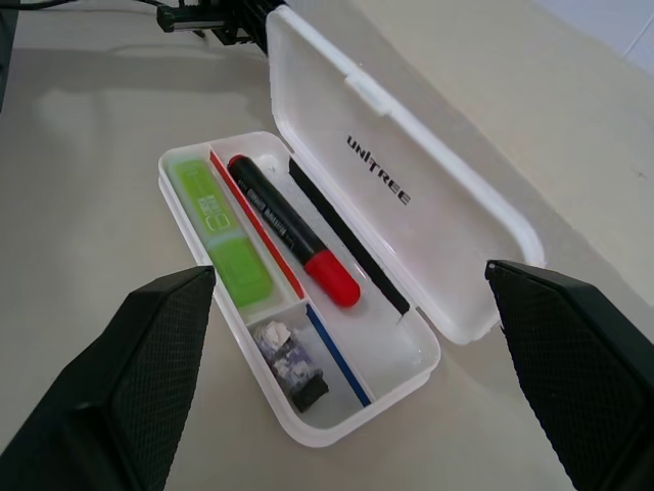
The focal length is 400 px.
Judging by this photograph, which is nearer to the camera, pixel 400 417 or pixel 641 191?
pixel 400 417

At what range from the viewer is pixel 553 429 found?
2.93 inches

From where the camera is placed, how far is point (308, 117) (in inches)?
11.00

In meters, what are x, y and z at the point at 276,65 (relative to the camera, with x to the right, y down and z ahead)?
(-0.031, -0.122, 0.272)

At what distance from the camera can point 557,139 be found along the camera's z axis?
404mm

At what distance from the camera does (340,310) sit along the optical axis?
0.234 meters

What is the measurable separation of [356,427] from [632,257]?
256 millimetres

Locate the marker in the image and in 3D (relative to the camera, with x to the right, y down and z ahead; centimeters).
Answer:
[292, 230], at (-1.8, -1.0, 25.3)

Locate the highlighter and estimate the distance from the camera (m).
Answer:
(220, 230), 0.248 m

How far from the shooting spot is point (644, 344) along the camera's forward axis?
0.062m

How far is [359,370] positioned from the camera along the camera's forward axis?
0.207 metres

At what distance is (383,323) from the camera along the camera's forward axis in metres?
0.229

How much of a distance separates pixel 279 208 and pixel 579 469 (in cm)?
21.6

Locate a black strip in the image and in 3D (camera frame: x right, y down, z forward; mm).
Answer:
[347,240], at (17, -3, 264)

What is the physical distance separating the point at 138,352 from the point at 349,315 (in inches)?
6.98

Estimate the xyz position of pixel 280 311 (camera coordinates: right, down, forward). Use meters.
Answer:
(-0.022, 0.035, 0.215)

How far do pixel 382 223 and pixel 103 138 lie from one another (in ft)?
0.707

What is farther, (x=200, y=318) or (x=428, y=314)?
(x=428, y=314)

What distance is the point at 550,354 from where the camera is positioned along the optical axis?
0.075 metres

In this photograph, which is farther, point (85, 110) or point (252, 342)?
point (85, 110)
